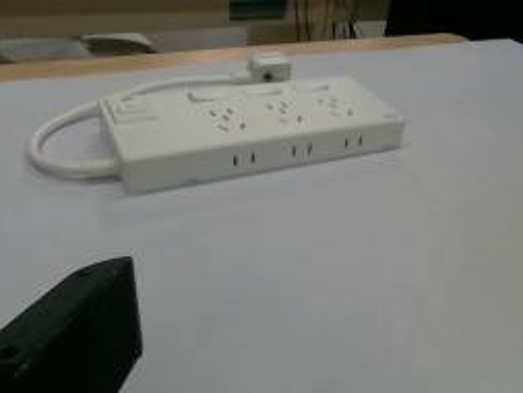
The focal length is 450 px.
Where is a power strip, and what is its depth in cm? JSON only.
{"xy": [253, 129], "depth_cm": 30.3}
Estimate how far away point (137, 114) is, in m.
0.298
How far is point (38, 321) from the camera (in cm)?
7.0
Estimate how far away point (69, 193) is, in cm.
27.1
